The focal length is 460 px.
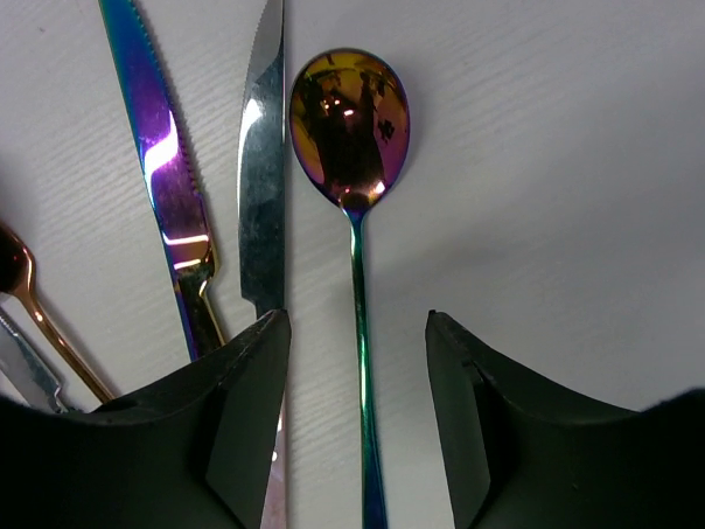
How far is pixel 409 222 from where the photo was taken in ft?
0.55

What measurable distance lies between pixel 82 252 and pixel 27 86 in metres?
0.06

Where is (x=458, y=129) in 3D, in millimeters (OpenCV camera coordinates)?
(36, -46, 156)

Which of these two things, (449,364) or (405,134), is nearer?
(449,364)

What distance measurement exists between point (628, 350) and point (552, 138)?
0.279 ft

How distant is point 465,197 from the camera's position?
0.532ft

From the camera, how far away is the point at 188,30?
15.6 cm

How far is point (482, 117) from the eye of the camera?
0.507 ft

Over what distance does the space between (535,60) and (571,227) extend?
0.06 m

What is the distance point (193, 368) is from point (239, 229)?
84 millimetres

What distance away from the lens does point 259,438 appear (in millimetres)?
107

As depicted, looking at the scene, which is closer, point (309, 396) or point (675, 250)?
point (675, 250)

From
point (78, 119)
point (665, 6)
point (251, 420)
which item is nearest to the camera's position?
point (251, 420)

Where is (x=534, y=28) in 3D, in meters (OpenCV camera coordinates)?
(0.059, -0.076, 0.146)

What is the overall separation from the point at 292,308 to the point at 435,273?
2.23 inches

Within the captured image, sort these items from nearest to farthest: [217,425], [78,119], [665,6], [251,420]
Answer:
[217,425] → [251,420] → [665,6] → [78,119]

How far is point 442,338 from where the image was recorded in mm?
115

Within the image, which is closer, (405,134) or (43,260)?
(405,134)

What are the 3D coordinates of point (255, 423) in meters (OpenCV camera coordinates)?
(-0.022, 0.036, 0.103)

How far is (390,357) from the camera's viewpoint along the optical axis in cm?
18.1

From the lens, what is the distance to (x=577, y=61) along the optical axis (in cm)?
14.7

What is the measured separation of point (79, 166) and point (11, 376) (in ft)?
0.33

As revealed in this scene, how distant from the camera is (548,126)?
15.3cm
